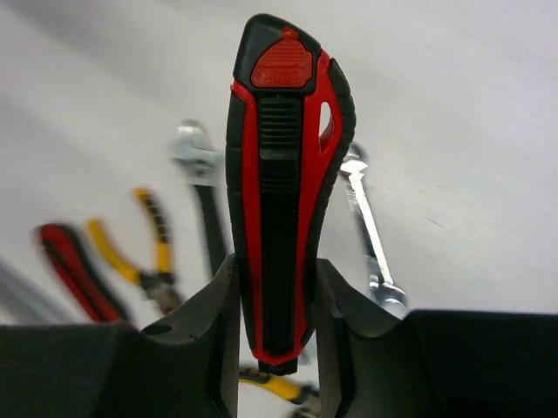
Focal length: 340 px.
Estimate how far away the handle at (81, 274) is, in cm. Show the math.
Real size ≈ 3.2 cm
Edge pixels: (64, 285), (92, 268)
Size in pixels = √((92 - 64)² + (285 - 268)²) = 33 px
Distance from the camera = focal length × real size / size in pixels = 340 × 3.2 / 33 = 33.0 cm
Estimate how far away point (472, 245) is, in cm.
28.1
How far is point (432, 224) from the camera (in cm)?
28.6
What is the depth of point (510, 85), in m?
0.27
